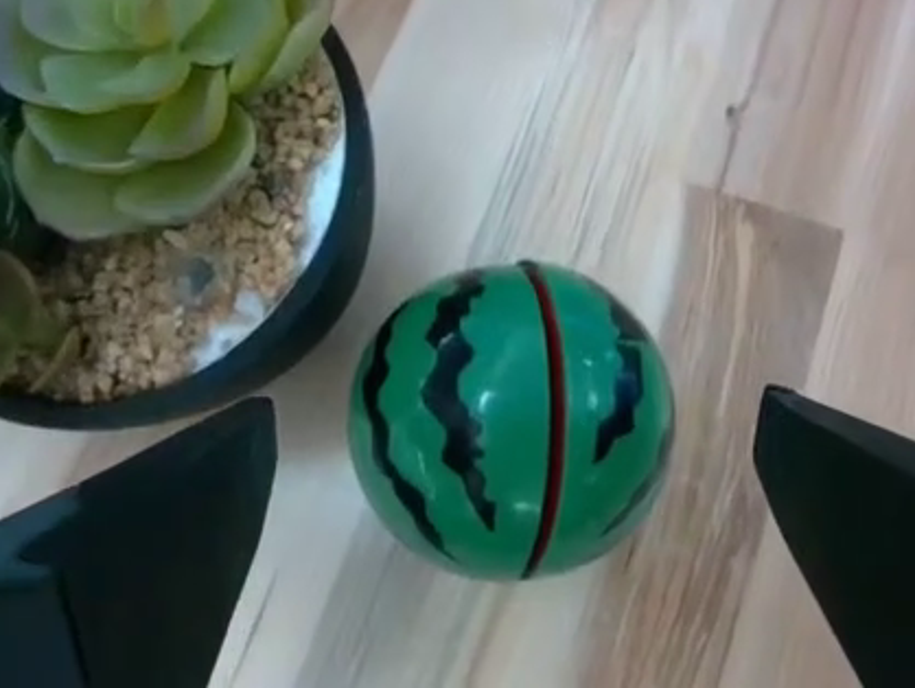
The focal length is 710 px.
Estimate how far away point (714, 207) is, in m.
0.183
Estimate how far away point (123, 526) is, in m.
0.067
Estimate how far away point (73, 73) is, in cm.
11.8
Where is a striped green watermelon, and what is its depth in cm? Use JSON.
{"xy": [513, 410], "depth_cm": 11.5}
